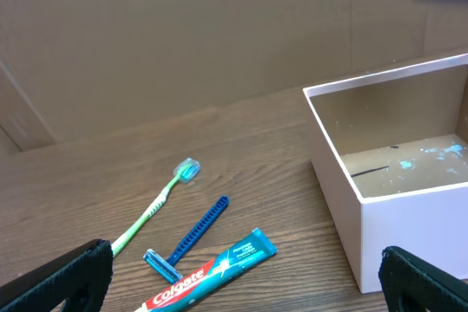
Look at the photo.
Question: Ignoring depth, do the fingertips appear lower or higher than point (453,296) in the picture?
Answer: The fingertips are higher in the picture.

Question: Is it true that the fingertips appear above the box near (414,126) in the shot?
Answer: No.

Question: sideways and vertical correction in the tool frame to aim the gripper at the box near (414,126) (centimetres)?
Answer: You'd move 21.0 centimetres right and 4.6 centimetres down.

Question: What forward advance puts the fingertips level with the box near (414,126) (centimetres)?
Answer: 25.8 centimetres from the fingertips.

